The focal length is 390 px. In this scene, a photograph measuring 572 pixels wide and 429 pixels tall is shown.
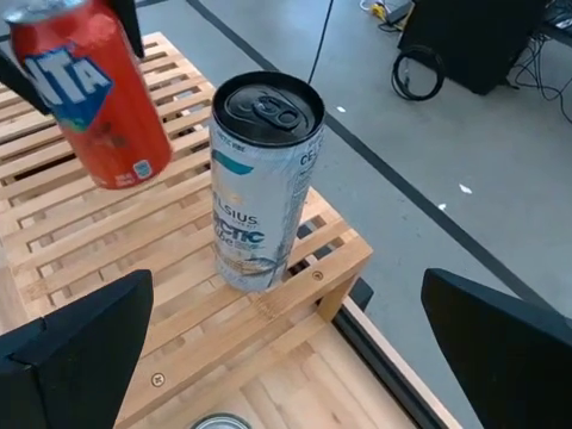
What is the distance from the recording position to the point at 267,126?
0.593ft

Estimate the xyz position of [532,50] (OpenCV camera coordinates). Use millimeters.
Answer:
(1412, -945, 2330)

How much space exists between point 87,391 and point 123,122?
204 millimetres

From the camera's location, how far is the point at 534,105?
88.29 inches

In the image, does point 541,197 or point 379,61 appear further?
point 379,61

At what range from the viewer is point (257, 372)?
1.366 ft

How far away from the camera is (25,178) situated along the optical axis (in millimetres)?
341

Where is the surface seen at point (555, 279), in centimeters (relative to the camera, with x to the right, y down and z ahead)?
(104.5, 25.3, 157.5)

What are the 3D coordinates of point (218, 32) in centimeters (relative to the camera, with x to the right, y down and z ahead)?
(-41.6, -111.3, 233.2)

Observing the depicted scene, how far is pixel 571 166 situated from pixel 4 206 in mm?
2344

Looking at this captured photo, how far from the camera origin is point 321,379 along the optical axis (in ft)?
1.393

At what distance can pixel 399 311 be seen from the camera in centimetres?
140.2

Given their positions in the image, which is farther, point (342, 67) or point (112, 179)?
point (342, 67)

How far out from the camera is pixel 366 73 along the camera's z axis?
2.248m

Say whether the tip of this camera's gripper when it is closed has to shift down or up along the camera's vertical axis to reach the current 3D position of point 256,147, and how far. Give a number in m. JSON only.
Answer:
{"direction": "up", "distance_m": 0.049}

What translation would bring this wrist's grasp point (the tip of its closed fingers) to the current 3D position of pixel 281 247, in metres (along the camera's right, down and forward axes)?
(-0.005, 0.002, 0.139)

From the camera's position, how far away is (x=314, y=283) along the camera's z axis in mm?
309

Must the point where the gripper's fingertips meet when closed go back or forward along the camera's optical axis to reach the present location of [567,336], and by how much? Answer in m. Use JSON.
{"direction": "back", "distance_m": 0.040}

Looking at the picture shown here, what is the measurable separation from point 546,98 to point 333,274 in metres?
2.550

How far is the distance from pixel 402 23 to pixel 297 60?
0.849m

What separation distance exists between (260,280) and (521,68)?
2.688 metres

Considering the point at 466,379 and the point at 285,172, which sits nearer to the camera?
the point at 466,379

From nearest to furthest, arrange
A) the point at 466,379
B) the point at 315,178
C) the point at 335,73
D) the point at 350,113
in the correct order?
the point at 466,379 < the point at 315,178 < the point at 350,113 < the point at 335,73

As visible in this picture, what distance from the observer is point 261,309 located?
289 millimetres

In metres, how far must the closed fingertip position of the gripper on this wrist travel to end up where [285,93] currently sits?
0.118

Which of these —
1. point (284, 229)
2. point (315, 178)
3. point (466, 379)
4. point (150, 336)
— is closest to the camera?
point (466, 379)

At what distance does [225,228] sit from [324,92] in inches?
78.52
